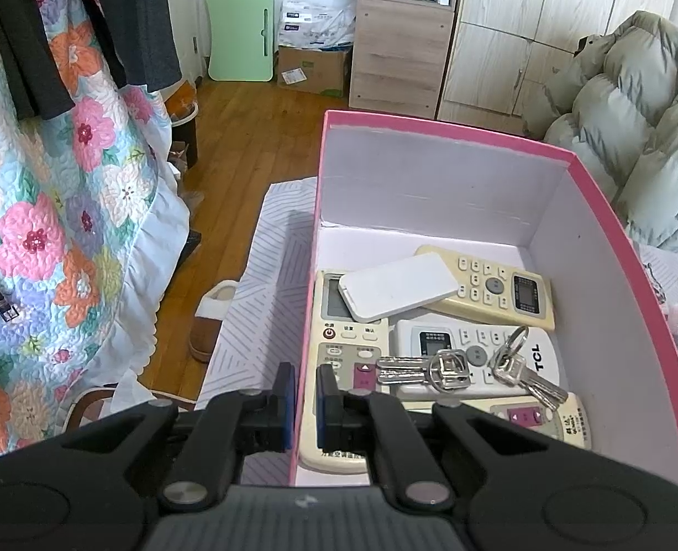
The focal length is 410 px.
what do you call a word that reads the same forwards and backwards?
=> it's called a palindrome.
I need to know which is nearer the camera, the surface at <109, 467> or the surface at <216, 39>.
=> surface at <109, 467>
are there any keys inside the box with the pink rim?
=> yes, there are
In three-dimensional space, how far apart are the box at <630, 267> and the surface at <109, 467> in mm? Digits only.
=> 279
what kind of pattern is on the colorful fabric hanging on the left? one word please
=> floral
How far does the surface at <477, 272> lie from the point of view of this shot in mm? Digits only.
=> 315
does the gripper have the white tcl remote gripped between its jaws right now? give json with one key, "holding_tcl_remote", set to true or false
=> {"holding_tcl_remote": false}
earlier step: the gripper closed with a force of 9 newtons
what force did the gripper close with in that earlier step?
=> 9 newtons
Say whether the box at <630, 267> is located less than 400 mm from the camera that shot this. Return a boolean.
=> True
